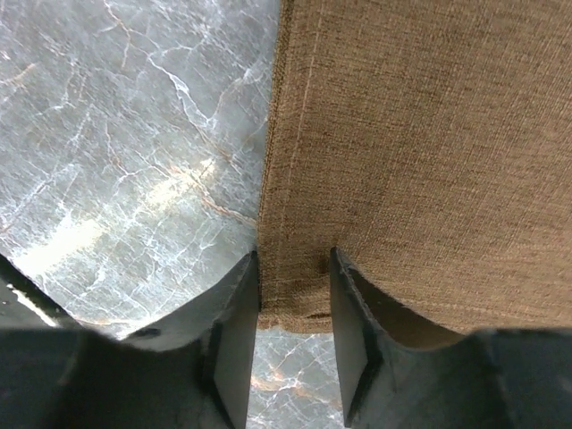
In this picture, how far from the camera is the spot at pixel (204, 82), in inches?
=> 4.7 in
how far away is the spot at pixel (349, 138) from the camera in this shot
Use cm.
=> 12.7 cm
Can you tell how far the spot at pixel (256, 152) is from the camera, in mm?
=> 131 mm
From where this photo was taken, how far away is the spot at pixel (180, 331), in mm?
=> 75 mm
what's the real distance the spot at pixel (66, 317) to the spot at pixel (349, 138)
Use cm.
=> 13.9 cm
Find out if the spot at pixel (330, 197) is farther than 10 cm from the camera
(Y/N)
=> Y
